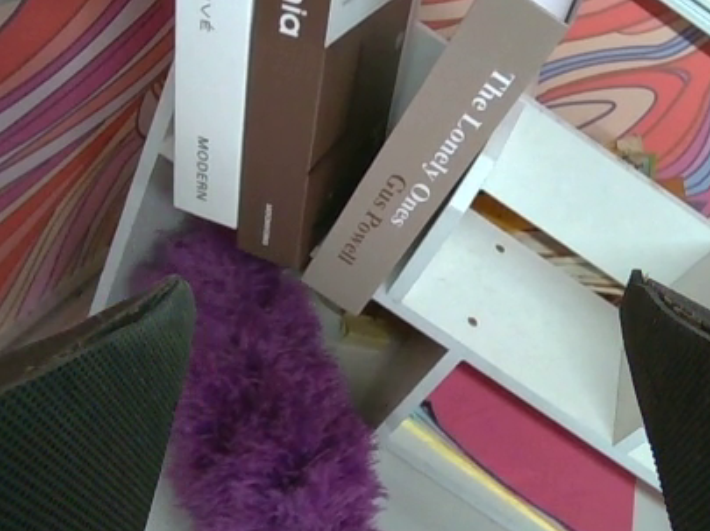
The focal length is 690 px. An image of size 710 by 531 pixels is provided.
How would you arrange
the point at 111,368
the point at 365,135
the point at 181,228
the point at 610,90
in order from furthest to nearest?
the point at 610,90 > the point at 181,228 > the point at 365,135 > the point at 111,368

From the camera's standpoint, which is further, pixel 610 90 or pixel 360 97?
pixel 610 90

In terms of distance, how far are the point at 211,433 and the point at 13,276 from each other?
246 mm

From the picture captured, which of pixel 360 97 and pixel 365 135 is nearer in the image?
pixel 360 97

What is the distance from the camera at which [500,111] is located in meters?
0.326

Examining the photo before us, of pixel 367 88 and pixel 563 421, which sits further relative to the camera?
pixel 563 421

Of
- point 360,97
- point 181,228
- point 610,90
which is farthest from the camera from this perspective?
point 610,90

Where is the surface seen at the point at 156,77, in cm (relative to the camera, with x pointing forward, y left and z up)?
(59.5, 16.9, 16.2)

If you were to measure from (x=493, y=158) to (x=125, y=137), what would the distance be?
1.163 ft

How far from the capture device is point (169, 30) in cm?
56.0

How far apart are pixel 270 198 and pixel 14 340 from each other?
1.260 feet

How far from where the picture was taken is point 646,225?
50.4 centimetres

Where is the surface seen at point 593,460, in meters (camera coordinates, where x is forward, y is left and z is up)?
(0.602, -0.210, -0.170)

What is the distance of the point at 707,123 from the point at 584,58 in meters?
0.156

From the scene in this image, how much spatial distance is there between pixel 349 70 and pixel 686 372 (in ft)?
0.990

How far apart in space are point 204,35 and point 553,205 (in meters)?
0.299

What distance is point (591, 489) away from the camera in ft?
1.907

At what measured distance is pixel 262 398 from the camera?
49.5 cm

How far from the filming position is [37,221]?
0.576 metres

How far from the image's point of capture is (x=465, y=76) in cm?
32.1

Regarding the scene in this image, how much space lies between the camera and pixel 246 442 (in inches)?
18.83

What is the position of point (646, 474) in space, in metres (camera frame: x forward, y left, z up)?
(0.471, -0.201, -0.144)

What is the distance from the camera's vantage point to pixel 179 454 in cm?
49.5
